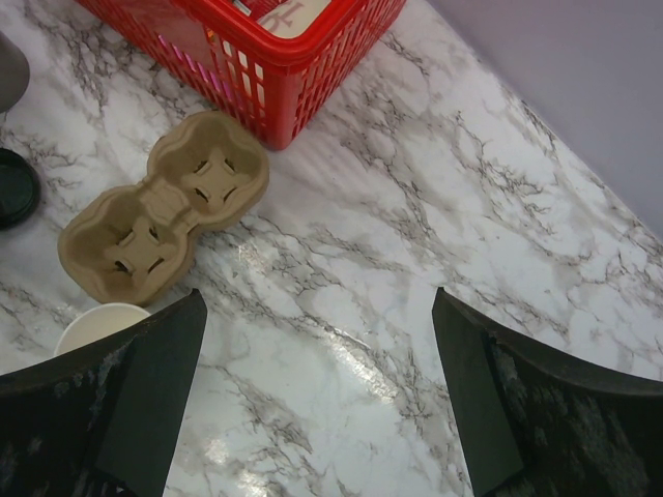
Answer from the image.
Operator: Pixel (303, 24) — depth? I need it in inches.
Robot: 14.5 in
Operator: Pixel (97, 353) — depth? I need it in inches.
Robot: 3.6 in
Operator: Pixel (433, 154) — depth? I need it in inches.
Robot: 20.2 in
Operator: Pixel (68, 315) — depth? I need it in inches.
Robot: 16.8 in
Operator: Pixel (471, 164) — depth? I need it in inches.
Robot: 20.4 in
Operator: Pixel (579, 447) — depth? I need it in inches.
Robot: 2.4 in
